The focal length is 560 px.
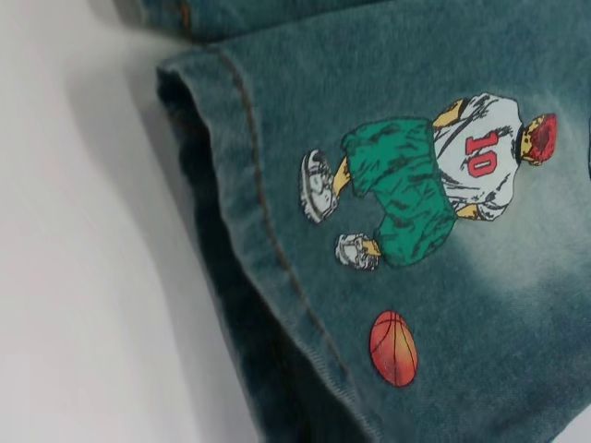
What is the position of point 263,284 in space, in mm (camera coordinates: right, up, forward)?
(-8, -19, 181)

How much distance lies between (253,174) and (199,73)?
35 mm

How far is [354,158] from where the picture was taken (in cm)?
21.4

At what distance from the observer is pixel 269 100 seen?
0.18 m

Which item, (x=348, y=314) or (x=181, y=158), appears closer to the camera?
(x=181, y=158)

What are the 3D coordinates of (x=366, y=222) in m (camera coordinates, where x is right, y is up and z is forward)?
(0.030, 0.001, 0.216)

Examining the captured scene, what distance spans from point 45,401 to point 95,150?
2.74 inches

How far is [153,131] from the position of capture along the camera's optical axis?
0.576 feet

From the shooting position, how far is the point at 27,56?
0.520ft

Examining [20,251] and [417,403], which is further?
[417,403]

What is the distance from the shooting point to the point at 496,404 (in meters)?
0.24

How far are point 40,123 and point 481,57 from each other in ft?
0.62

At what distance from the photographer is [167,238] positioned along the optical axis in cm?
17.1

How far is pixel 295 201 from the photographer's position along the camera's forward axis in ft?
0.64

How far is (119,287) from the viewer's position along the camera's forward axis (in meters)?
0.16

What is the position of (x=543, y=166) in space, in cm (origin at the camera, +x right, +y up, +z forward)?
(13.1, 3.0, 29.4)

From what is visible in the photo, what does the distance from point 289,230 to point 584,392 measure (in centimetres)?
17.5

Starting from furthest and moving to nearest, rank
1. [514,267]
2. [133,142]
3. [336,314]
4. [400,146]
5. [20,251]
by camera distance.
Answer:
[514,267]
[400,146]
[336,314]
[133,142]
[20,251]

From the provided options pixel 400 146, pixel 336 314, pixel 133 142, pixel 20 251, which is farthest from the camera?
pixel 400 146

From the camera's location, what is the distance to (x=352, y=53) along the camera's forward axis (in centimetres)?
20.6

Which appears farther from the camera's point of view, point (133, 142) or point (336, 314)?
point (336, 314)

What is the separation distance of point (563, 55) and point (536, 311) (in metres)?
0.13

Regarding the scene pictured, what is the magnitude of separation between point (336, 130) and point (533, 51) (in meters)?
0.13
